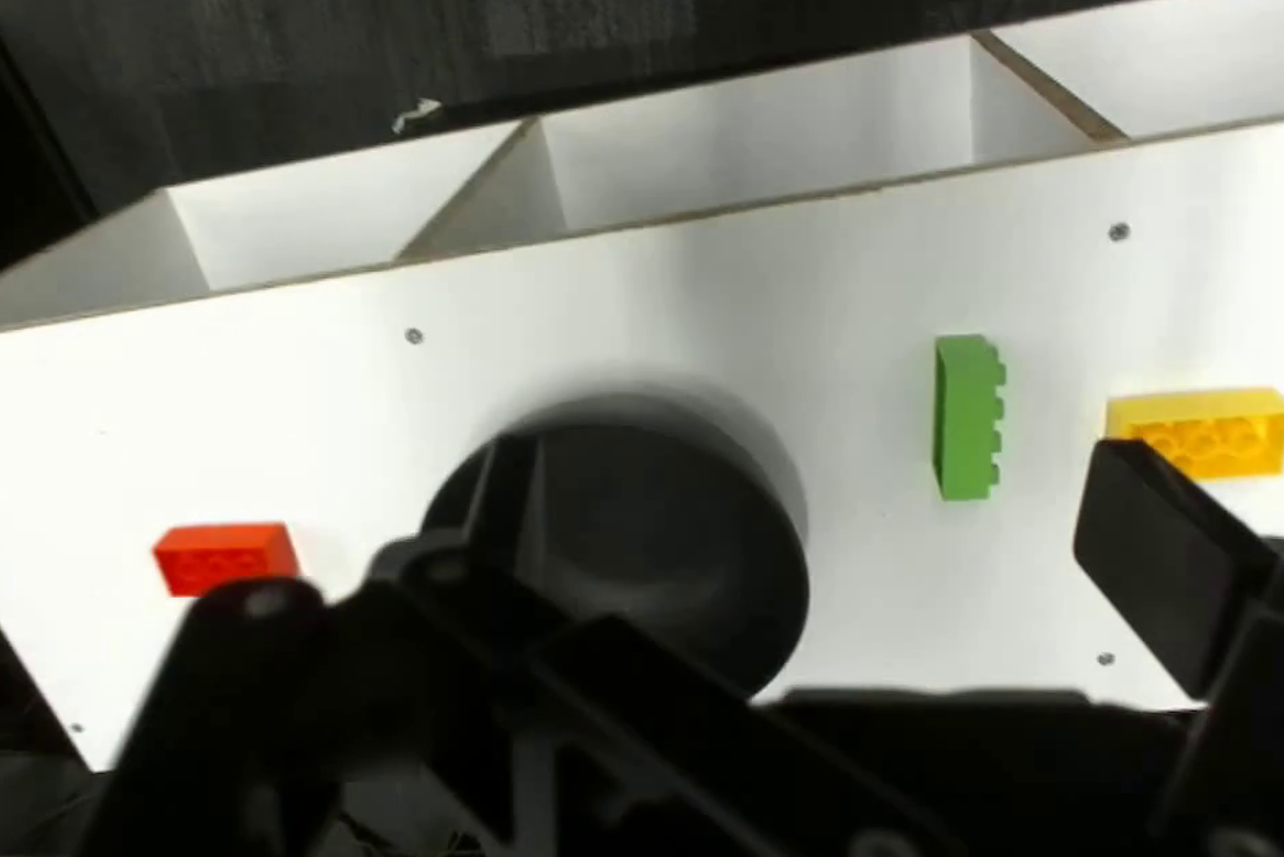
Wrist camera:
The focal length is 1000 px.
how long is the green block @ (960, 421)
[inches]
2.8 in
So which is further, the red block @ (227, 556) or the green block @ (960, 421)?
the red block
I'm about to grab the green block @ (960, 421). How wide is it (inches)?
1.2 in
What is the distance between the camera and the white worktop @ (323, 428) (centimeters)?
48.9 cm
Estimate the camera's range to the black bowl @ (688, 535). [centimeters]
46.6 cm
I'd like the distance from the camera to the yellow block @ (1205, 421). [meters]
0.408 m
